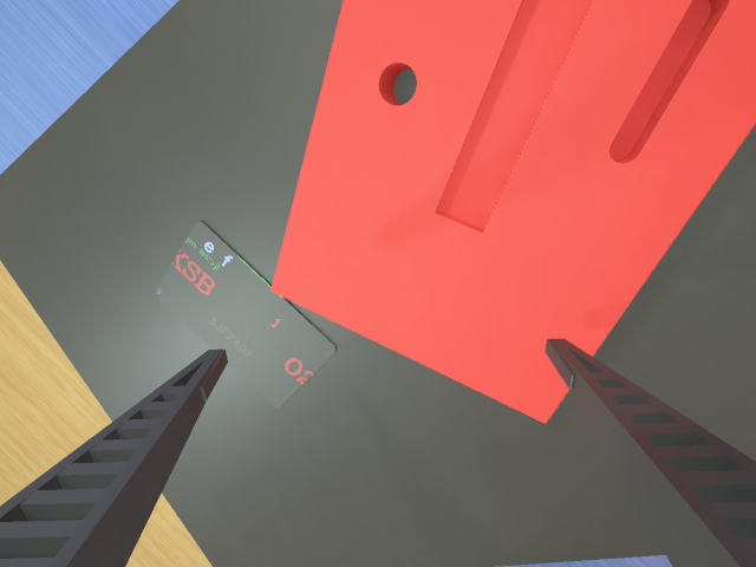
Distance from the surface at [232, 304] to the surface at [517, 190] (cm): 13.8cm
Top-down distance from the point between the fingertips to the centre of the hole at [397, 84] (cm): 7.9cm
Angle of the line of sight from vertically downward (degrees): 27°
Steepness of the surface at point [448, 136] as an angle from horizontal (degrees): 0°
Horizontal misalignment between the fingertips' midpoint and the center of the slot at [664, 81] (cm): 10.3cm
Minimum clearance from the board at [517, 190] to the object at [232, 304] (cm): 1.0cm
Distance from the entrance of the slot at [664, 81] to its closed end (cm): 1.1cm
